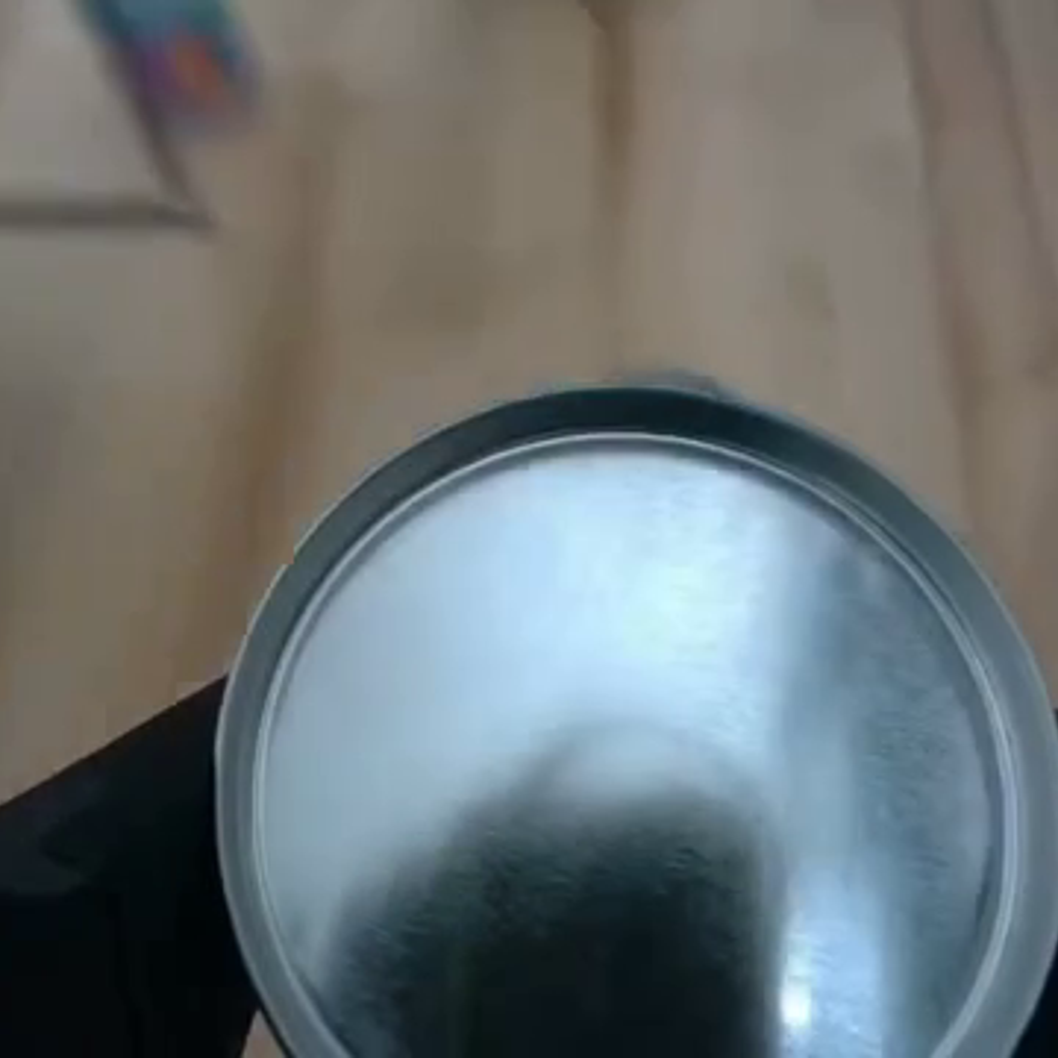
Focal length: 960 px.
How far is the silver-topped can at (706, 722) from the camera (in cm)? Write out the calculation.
Actual size ≈ 6.8 cm
Edge pixels: (221, 722), (1056, 722)
Size in the image = 1056 − 221 = 835 px
Distance = focal length × actual size / size in the image = 960 × 6.8 / 835 = 7.8 cm
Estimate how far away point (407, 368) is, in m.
0.384
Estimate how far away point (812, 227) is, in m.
0.404
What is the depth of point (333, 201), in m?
0.428
